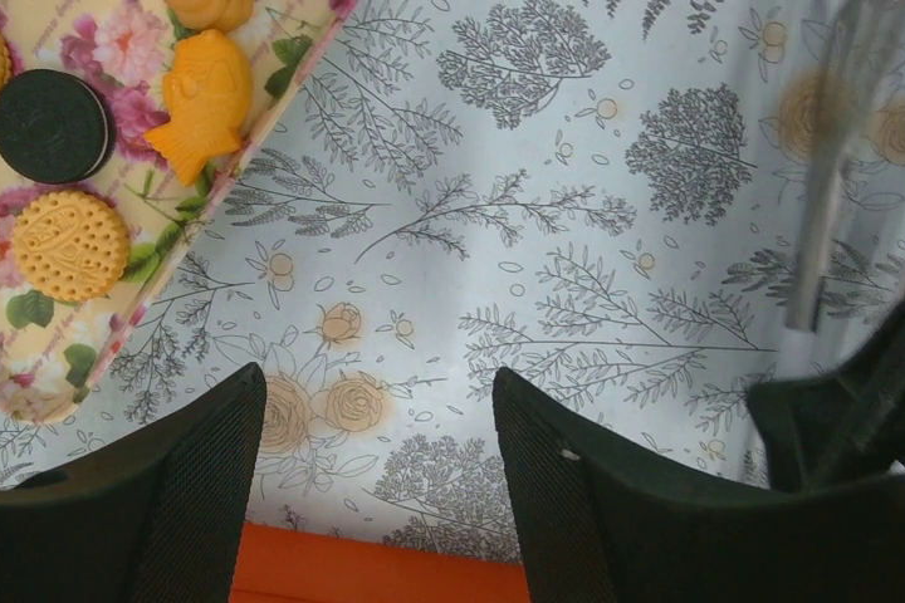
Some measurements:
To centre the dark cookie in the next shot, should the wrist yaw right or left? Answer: left
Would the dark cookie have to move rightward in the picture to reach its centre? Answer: yes
